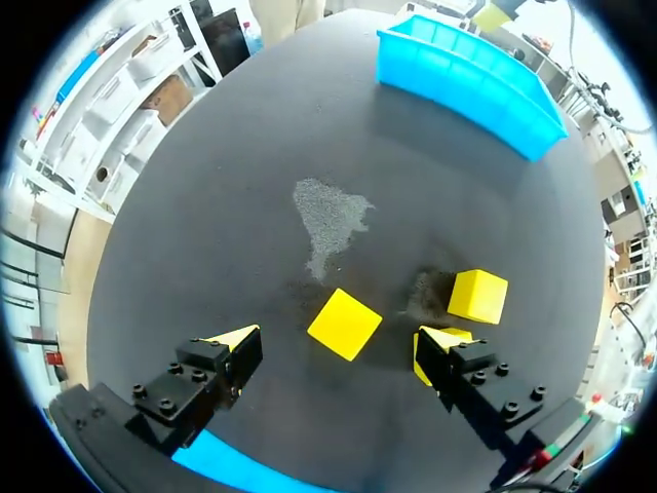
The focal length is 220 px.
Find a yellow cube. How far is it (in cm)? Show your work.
Position in the image: (346, 324)
Edges: (321, 309), (368, 341)
Apparent size = √((368 - 321)² + (341 - 309)²) = 57 px
Actual size ≈ 3.1 cm
Depth = focal length × actual size / apparent size = 220 × 3.1 / 57 = 12.0 cm
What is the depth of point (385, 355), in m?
0.134
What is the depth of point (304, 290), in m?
0.144
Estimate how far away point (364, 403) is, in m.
0.126
